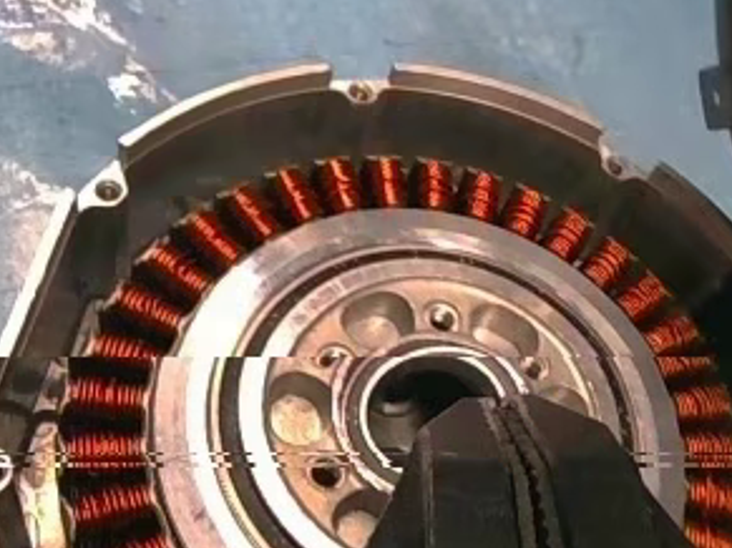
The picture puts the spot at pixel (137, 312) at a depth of 109 millimetres.
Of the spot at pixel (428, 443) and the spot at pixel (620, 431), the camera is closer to the spot at pixel (428, 443).
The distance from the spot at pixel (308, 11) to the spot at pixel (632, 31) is 61 millimetres.
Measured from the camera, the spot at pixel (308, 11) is 175 millimetres away.
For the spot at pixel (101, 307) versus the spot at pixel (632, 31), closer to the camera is the spot at pixel (101, 307).
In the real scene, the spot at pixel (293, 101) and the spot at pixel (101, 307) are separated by 34 millimetres, point to point.
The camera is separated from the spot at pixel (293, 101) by 122 millimetres.
